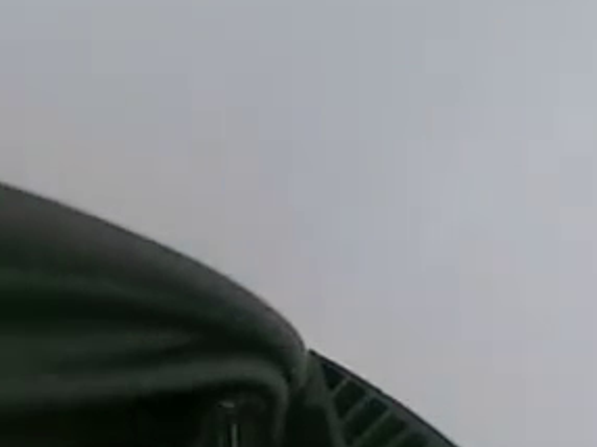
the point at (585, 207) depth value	45.9 centimetres
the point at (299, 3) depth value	45.2 centimetres
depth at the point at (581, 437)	48.1 centimetres
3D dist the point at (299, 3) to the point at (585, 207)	17.1 centimetres
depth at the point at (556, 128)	45.4 centimetres
